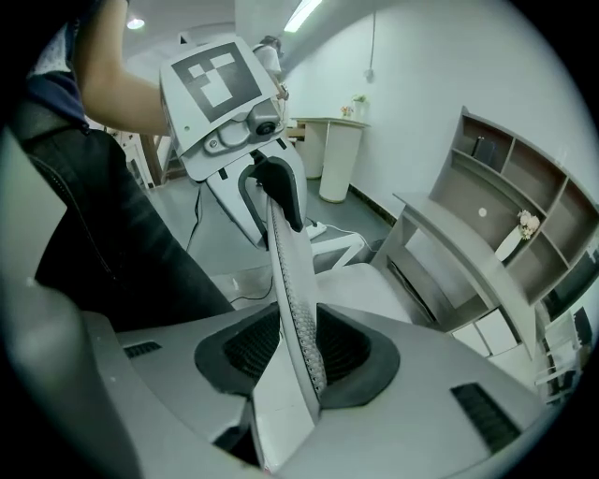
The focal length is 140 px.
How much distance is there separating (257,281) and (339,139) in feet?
4.02

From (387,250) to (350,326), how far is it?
99.6 centimetres

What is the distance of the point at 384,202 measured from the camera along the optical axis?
46.36 inches

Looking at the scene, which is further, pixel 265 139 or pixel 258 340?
pixel 265 139

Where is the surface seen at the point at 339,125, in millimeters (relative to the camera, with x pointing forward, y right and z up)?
(907, 307, 862)

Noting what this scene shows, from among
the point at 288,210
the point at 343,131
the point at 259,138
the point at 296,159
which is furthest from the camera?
the point at 343,131

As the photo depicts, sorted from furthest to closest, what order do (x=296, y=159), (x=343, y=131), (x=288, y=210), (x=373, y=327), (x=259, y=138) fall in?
1. (x=343, y=131)
2. (x=288, y=210)
3. (x=296, y=159)
4. (x=259, y=138)
5. (x=373, y=327)

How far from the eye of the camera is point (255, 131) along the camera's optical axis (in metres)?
0.10

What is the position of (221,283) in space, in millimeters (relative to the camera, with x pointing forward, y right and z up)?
(751, -464, -280)

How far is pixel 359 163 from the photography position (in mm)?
1345

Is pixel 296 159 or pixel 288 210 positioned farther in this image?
pixel 288 210

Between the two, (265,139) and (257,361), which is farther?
(265,139)

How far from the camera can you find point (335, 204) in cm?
133.8

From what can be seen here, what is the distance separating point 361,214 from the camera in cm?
124.1

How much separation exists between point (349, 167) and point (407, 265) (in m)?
0.94

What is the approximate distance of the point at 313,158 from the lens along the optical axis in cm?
154.4

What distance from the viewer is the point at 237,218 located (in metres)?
0.13

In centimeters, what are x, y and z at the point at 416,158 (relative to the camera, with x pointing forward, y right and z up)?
(79.2, 86.5, 58.3)

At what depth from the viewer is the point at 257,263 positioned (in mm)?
802

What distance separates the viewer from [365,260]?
1.03 meters

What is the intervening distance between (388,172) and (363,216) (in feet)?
1.50

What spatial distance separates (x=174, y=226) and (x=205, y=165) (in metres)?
1.41

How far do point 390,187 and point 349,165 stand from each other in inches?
16.41
